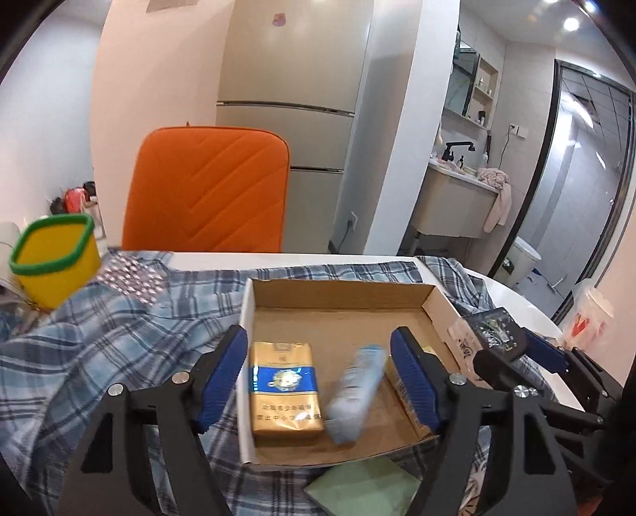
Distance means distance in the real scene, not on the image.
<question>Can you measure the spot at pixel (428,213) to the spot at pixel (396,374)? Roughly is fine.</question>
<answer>About 131 centimeters.</answer>
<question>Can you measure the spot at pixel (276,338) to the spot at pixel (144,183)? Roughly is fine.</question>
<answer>About 41 centimeters.</answer>
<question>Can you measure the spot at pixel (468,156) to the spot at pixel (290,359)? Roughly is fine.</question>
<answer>About 205 centimeters.</answer>
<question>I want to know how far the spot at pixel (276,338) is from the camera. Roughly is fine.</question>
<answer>About 24 centimeters.</answer>
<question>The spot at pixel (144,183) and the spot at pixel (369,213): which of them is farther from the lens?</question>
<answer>The spot at pixel (369,213).</answer>
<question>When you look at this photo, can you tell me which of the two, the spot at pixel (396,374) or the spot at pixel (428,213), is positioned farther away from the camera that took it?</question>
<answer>The spot at pixel (428,213).</answer>
